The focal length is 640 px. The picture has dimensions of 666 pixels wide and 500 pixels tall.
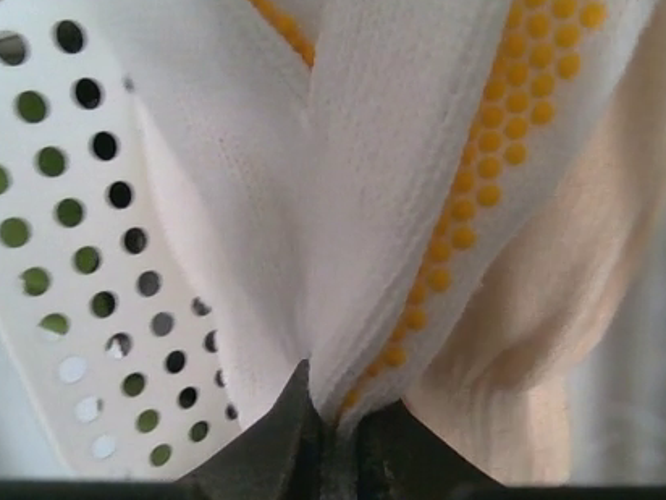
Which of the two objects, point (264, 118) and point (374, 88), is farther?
point (264, 118)

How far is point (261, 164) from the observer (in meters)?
0.139

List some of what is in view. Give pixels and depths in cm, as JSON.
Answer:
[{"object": "yellow-dotted white knit glove", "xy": [387, 141], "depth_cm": 10.4}]

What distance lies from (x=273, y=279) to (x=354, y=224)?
43 mm

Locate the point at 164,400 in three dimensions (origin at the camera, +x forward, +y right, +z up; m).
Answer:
(0.214, -0.057, -0.051)

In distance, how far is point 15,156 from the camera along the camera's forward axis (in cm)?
17.1

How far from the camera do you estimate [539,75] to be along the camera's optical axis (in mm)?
98

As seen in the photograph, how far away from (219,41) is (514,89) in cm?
6.2

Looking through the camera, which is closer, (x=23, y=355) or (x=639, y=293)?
(x=639, y=293)

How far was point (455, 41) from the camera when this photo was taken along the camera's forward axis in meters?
0.095

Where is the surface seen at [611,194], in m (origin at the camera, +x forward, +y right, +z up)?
(0.117, 0.052, 0.010)

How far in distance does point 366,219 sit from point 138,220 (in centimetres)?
11.0

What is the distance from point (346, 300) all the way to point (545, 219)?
0.043 meters

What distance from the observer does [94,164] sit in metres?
0.185

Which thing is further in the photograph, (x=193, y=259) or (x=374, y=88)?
(x=193, y=259)

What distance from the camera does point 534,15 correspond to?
0.314 feet

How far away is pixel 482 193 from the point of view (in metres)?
0.104

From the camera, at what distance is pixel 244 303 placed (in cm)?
16.6
